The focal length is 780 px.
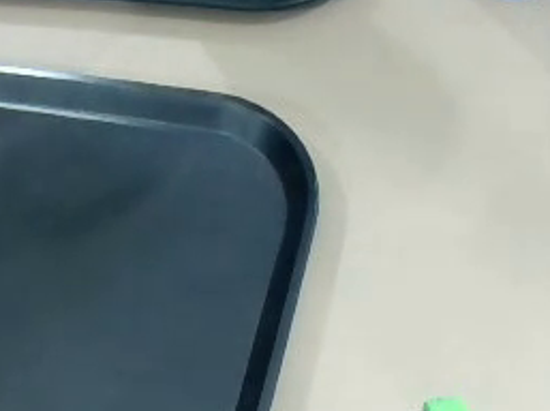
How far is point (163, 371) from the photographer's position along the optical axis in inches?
12.05

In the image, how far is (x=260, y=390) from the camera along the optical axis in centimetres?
29.2

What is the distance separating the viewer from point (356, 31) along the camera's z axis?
0.398 m

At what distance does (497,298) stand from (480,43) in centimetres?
14.3

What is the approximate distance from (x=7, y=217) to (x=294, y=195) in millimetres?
134

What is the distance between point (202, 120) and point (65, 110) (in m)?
0.072

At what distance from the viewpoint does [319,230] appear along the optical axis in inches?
13.38

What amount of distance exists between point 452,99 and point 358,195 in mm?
74

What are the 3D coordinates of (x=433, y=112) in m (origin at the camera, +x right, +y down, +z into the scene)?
(0.077, -0.045, 0.370)

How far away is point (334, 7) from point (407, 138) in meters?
0.092

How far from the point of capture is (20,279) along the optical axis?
33.0 cm

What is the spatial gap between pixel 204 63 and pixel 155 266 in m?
0.118

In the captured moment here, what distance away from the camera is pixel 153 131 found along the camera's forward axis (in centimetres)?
36.8

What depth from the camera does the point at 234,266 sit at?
32.9cm

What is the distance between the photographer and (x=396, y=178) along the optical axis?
35.2 cm

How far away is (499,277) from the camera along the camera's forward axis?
12.74 inches

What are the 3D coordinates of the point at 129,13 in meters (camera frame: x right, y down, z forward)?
(-0.079, -0.106, 0.414)

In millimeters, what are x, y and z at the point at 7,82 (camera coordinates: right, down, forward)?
(-138, -64, 381)
